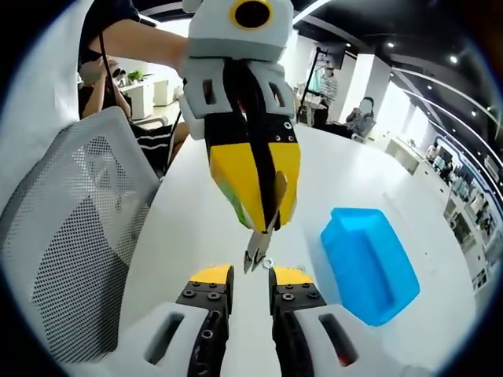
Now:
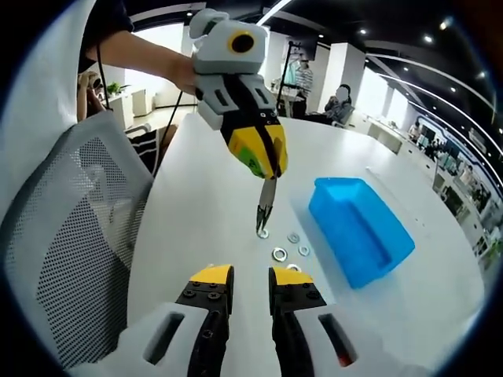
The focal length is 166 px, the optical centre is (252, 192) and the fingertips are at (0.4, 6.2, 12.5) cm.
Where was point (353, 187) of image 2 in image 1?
[369, 218]
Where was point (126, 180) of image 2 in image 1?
[130, 182]
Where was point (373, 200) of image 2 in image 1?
[387, 233]
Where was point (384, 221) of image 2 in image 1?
[395, 260]
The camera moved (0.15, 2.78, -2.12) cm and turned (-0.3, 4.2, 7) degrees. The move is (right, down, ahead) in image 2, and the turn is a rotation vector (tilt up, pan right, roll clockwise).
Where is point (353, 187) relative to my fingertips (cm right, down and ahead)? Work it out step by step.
Same point in image 1: (369, 218)
Lens distortion: too large to triangulate
Depth by eye ≈ 26.4 cm
Right of the camera ≈ 18.5 cm
Down from the camera ≈ -0.9 cm
From the fingertips = (right, down, depth) - fingertips = (18.5, -0.9, 26.4) - (0.4, 6.2, 12.5) = (18.1, -7.1, 13.9) cm
Between the fingers? no
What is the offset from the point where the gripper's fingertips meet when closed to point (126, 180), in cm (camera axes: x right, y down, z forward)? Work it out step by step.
Same point in image 1: (130, 182)
Lens distortion: too large to triangulate
Depth by eye ≈ 21.0 cm
Right of the camera ≈ -20.0 cm
Down from the camera ≈ -1.9 cm
From the fingertips = (right, down, depth) - fingertips = (-20.0, -1.9, 21.0) - (0.4, 6.2, 12.5) = (-20.4, -8.1, 8.5) cm
Between the fingers? no
